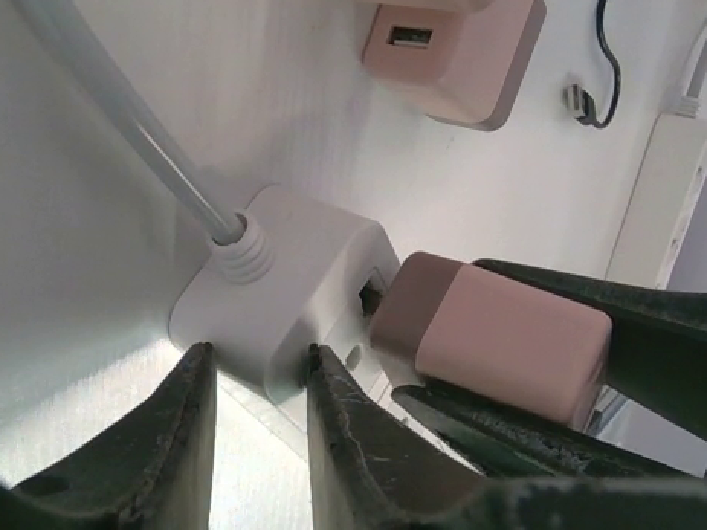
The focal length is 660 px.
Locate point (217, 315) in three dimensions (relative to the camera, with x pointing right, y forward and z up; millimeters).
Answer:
(-31, 144, -11)

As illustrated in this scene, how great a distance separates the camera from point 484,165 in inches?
10.44

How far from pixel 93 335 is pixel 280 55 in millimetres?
77

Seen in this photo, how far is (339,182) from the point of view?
7.42 inches

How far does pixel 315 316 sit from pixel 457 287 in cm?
3.1

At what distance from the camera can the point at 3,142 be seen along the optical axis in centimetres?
10.5

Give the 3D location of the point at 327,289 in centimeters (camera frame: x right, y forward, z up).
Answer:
(-0.6, 14.4, -0.5)

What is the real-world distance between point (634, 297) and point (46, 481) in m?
0.12

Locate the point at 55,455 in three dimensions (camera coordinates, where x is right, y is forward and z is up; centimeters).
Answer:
(-6.5, 13.4, -4.2)

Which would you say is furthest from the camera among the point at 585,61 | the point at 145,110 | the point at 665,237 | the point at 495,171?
the point at 665,237

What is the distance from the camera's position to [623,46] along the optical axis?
35.2 centimetres

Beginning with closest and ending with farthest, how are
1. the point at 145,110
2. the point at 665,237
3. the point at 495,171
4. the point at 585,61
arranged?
the point at 145,110 < the point at 495,171 < the point at 585,61 < the point at 665,237

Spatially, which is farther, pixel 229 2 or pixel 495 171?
pixel 495 171

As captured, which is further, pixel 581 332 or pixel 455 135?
pixel 455 135

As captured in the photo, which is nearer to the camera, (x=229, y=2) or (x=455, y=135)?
(x=229, y=2)

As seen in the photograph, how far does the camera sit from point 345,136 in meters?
0.18

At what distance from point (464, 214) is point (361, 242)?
0.12 meters

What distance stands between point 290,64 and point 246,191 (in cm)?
3.2

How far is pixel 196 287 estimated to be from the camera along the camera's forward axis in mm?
149

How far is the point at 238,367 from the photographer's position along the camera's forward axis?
0.14m

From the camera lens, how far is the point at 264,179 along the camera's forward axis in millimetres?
162

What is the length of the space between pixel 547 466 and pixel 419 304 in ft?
0.13

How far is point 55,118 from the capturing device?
0.11 metres
